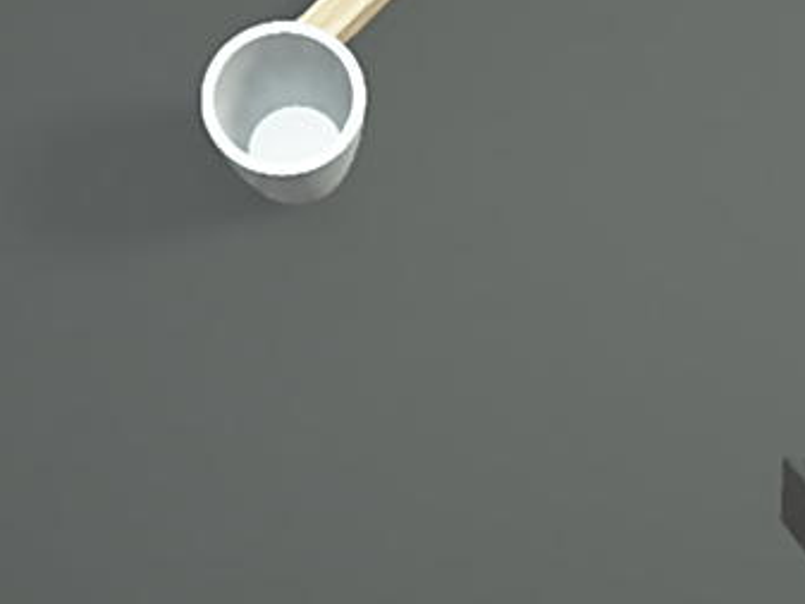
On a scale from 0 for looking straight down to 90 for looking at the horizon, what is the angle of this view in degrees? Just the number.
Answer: 10
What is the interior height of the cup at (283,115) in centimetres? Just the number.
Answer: 5.5
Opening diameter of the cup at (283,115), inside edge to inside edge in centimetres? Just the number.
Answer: 4.6
